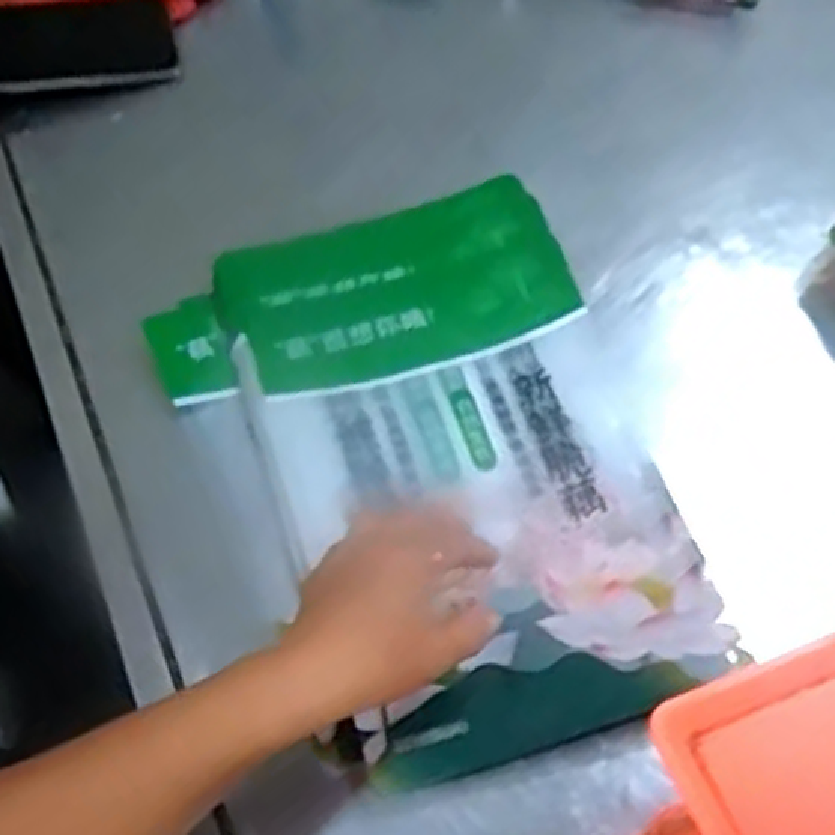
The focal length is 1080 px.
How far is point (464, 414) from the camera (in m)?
0.597
